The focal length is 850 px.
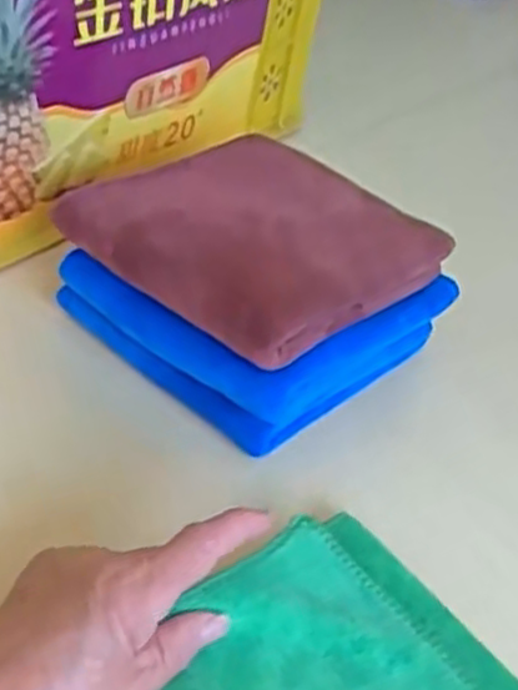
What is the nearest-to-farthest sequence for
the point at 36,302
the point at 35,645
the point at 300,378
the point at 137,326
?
the point at 35,645 < the point at 300,378 < the point at 137,326 < the point at 36,302

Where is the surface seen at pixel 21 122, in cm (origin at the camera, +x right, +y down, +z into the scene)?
(-14.8, -13.6, 54.6)

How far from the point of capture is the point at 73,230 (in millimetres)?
498

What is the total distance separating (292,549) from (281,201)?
0.219 metres

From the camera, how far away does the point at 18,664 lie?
30.0 cm

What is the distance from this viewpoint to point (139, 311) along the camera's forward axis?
0.505 m

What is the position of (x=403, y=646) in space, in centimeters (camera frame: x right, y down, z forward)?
(6.6, 13.7, 37.3)

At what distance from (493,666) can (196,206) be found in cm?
29.2

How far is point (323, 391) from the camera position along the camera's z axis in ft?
1.569

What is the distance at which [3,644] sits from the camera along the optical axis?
0.310 m

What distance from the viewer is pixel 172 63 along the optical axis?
633mm

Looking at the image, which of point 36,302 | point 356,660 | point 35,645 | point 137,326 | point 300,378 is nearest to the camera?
point 35,645

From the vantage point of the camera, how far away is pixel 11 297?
1.906 feet

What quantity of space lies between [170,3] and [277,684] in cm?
45.6

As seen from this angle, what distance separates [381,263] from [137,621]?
10.14 inches

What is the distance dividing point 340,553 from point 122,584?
0.129m

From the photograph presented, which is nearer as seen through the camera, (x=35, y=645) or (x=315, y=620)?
(x=35, y=645)

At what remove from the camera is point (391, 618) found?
15.11 inches

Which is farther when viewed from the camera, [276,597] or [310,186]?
[310,186]

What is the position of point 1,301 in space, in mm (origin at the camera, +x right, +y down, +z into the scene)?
(-173, -28, 574)

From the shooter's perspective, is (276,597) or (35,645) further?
(276,597)

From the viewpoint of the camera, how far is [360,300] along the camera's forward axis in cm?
46.9

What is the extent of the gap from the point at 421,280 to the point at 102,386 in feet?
0.723
